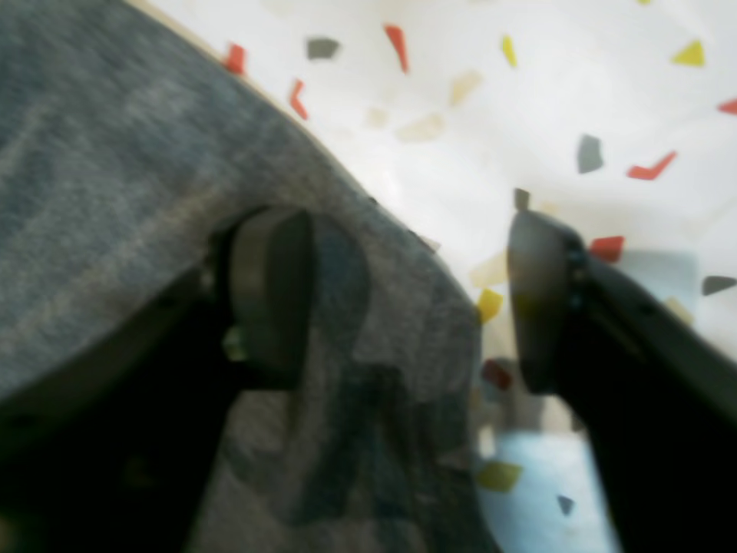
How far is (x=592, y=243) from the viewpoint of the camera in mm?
104

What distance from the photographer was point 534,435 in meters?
0.11

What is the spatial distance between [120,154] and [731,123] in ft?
0.51

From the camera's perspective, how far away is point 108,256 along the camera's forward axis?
12.1 centimetres

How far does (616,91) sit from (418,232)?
0.06 metres

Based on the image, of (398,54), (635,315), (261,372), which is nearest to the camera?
(635,315)

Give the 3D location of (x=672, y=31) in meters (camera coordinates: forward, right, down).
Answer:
(0.095, 0.074, -0.059)

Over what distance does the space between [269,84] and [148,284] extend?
6.4 centimetres

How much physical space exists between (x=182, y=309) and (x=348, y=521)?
3.44 inches

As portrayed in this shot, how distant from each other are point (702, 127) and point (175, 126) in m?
0.13

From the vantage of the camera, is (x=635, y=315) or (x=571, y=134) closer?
(x=635, y=315)

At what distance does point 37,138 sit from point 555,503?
17.4 centimetres

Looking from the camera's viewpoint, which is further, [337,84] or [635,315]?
[337,84]

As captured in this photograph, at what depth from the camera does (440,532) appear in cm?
12.0

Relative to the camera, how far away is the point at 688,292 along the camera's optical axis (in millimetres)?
99

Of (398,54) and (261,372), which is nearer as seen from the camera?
(261,372)

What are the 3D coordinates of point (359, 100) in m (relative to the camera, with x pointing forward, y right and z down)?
(0.115, -0.002, -0.048)

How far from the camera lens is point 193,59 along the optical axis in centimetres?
11.5

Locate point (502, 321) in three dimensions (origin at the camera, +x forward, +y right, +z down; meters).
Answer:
(0.105, 0.034, 0.011)

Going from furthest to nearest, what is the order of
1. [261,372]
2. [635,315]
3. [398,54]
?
[398,54] > [261,372] > [635,315]

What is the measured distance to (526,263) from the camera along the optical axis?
8.9 centimetres

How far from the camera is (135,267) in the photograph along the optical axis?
11.9 cm

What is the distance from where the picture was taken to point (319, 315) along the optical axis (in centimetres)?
10.9
